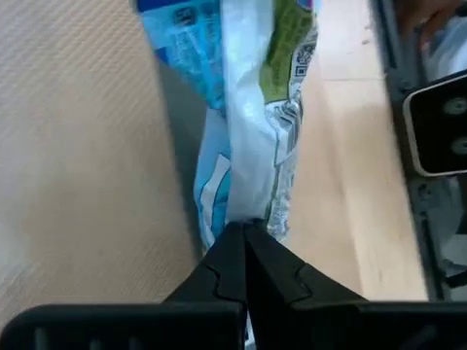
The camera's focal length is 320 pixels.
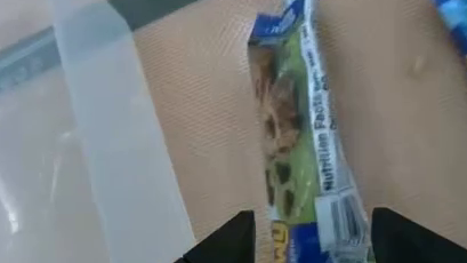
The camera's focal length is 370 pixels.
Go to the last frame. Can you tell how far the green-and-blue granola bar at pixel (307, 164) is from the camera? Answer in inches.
4.6
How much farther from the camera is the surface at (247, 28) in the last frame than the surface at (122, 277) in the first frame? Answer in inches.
2.1
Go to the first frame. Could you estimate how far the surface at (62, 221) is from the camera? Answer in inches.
4.1
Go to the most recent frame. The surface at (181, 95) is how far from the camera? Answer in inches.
6.7
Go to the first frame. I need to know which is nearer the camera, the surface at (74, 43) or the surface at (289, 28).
surface at (289, 28)
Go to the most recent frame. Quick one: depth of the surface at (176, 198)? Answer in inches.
6.3
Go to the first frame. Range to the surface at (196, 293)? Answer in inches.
2.4
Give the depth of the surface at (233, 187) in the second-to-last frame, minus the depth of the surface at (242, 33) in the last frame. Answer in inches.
-2.7
